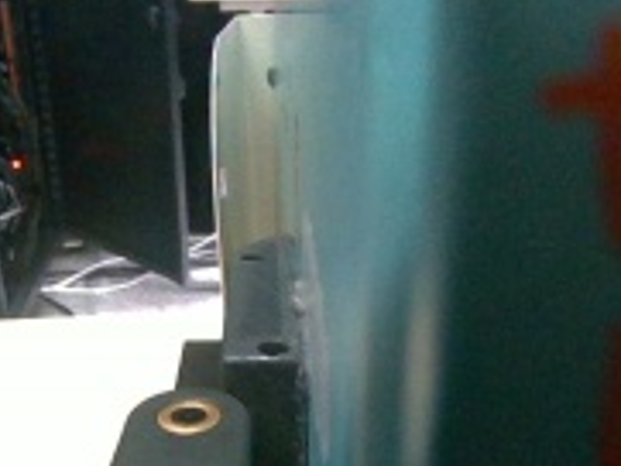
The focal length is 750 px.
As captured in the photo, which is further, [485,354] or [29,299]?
[29,299]

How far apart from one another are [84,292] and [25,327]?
5.023ft

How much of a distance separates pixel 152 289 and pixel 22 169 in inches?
17.14

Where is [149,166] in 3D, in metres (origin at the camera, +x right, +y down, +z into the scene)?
(-0.360, -0.147, 1.646)

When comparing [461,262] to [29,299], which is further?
[29,299]

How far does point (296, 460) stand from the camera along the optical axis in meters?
0.094

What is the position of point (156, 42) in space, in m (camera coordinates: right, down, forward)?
(-0.316, -0.386, 1.521)

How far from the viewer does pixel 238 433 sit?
79 millimetres

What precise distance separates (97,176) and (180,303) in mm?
373

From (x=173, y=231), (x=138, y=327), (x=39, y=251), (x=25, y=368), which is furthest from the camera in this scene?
(x=39, y=251)

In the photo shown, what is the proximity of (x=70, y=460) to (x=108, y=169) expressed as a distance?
155.3cm

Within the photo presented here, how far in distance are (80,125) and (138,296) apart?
0.449m

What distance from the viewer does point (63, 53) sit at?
1.786 metres

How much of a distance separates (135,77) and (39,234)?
0.518 metres

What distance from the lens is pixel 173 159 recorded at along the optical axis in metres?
1.579

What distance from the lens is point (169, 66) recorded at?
1.511 m

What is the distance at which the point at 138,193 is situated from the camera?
1.708 meters

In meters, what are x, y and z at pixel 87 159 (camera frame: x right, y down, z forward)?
(-0.557, -0.183, 1.837)

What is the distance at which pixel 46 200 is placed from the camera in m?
1.904

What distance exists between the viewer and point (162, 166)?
161.1cm

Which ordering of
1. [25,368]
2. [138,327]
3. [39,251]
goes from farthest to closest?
[39,251] > [138,327] > [25,368]

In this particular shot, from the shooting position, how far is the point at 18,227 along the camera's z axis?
67.14 inches

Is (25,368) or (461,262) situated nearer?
(461,262)
